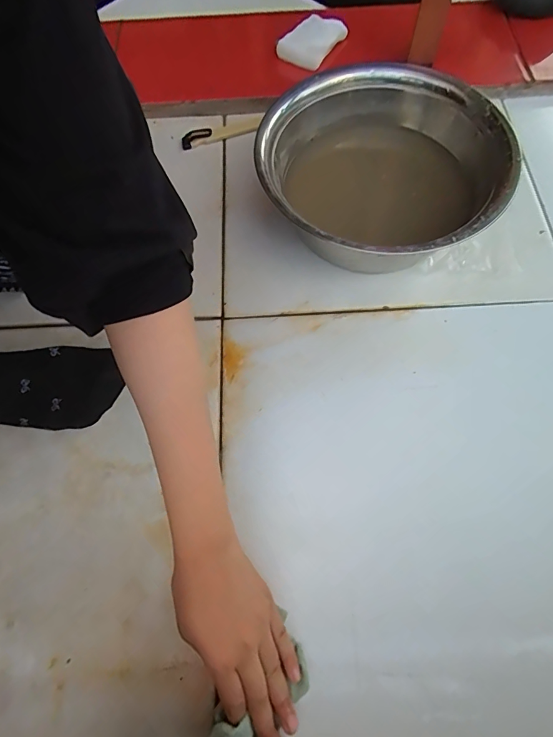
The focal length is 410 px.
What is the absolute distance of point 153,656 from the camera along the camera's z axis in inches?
13.47

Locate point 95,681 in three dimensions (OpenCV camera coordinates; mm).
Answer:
(-150, 260, 339)

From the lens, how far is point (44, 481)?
0.398 m

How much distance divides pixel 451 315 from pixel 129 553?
40.8cm

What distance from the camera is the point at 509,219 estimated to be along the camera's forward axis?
0.489 m

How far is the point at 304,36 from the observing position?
1.930 ft

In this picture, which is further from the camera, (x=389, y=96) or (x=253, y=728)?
(x=389, y=96)

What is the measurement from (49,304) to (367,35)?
75.9 centimetres

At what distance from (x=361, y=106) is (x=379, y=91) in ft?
0.112

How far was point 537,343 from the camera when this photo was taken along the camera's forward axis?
1.426 feet

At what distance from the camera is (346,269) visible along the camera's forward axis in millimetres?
472

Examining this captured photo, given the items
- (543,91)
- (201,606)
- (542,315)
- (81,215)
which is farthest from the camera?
(543,91)

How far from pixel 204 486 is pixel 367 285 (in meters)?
0.292

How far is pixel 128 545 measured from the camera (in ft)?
1.236

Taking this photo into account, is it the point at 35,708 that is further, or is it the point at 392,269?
the point at 392,269

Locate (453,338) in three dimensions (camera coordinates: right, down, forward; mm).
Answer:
(193, -33, 445)

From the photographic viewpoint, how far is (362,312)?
1.504 ft

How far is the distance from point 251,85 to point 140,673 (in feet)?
4.977

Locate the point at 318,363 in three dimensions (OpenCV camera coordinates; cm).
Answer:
(4.6, -0.6, 44.5)

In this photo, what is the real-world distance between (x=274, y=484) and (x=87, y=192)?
0.944 ft

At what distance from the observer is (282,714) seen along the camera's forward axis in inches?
12.44

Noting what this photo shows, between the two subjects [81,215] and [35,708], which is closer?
[81,215]

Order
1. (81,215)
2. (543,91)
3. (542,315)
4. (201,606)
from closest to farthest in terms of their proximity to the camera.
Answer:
(81,215)
(201,606)
(542,315)
(543,91)
